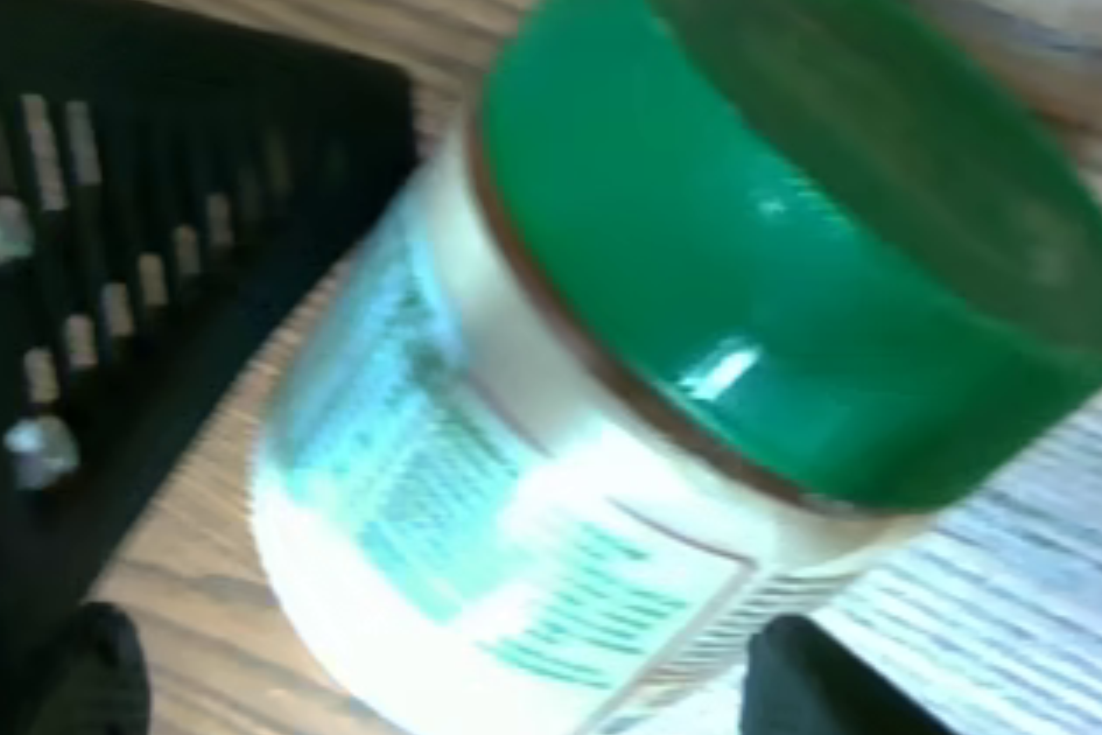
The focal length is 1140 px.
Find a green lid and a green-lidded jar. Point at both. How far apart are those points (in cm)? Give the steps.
Green lid: pixel (806, 218), depth: about 9.0 cm
Green-lidded jar: pixel (746, 292), depth: about 9.2 cm
Gap in the image plane: about 0.7 cm
Depth gap = 9.2 - 9.0 = 0.2 cm
Distance = sqrt(gap in the image plane^2 + depth gap^2) = sqrt(0.7^2 + 0.2^2) = 0.7 cm
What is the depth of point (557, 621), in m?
0.10
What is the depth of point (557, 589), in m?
0.10
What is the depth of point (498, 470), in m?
0.10
